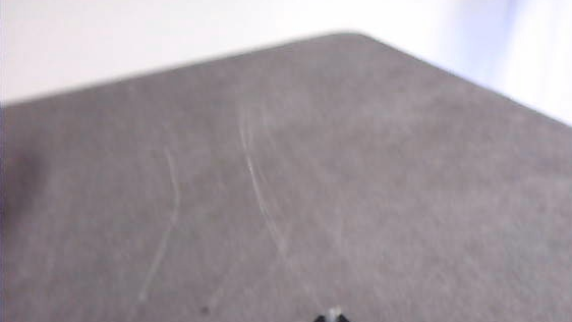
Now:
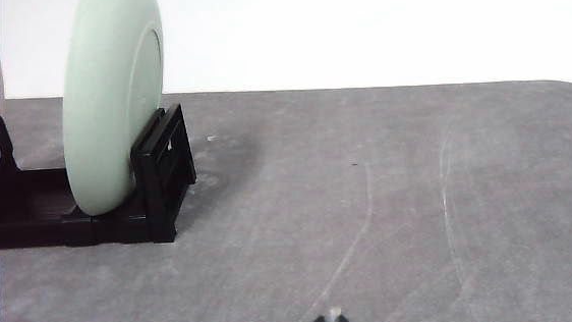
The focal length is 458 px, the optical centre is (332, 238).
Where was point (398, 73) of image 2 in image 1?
[183, 51]
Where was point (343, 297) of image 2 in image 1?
[163, 293]
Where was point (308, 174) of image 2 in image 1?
[104, 177]
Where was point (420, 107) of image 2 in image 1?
[214, 81]
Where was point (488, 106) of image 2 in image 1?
[278, 68]
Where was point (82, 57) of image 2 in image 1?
out of view
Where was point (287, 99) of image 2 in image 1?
[65, 100]
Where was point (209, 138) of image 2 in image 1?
out of view
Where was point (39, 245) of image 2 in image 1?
out of view
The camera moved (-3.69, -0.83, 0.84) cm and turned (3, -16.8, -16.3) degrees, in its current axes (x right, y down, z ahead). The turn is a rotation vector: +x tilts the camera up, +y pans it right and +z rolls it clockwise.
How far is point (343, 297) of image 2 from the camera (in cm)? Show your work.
Match in image 1: (163, 293)
Lens distortion: small
Corrected for the turn = (163, 293) rotated by (-3, 16.8, 16.3) degrees = (291, 284)
Shift in x = 291 - 343 = -52 px
Pixels from centre = 291 - 332 = -41 px
Depth = (focal length * move right - pixels from centre * move ahead) / shift = (458 * (-3.69) - (-41) * 0.84) / (-52) = (-1690.02 - (-34.44)) / (-52) = -1655.58 / (-52) = 31.8 cm
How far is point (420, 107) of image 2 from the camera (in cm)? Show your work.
Match in image 1: (214, 81)
Lens distortion: small
Corrected for the turn = (214, 81) rotated by (-3, 16.8, 16.3) degrees = (393, 103)
Shift in x = 393 - 420 = -27 px
Pixels from centre = 393 - 332 = 61 px
Depth = (focal length * move right - pixels from centre * move ahead) / shift = (458 * (-3.69) - 61 * 0.84) / (-27) = (-1690.02 - 51.24) / (-27) = -1741.26 / (-27) = 64.5 cm
